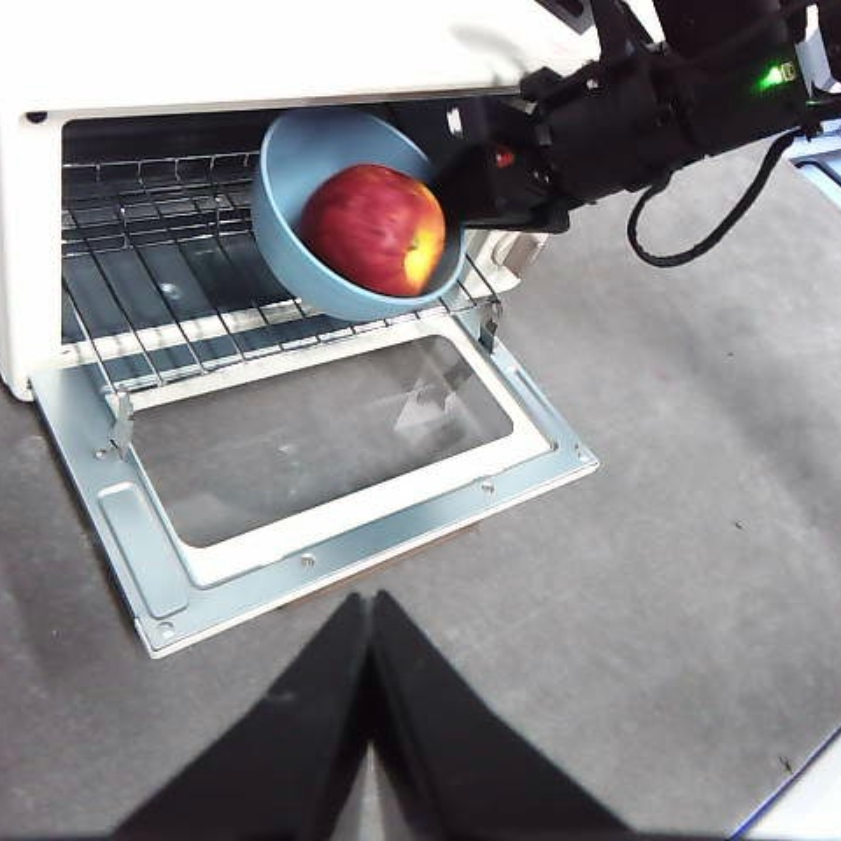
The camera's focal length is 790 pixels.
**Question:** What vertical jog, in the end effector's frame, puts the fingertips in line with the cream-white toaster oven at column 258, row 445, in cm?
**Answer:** down 11.0

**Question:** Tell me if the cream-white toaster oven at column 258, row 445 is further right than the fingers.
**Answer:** nope

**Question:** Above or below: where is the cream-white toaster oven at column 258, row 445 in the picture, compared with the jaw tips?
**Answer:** above

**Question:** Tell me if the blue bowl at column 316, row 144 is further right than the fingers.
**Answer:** nope

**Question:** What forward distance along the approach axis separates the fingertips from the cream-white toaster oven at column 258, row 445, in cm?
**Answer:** 33.7

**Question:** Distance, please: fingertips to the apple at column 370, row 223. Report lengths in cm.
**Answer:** 31.0

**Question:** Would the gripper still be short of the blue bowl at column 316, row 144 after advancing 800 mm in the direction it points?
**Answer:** nope

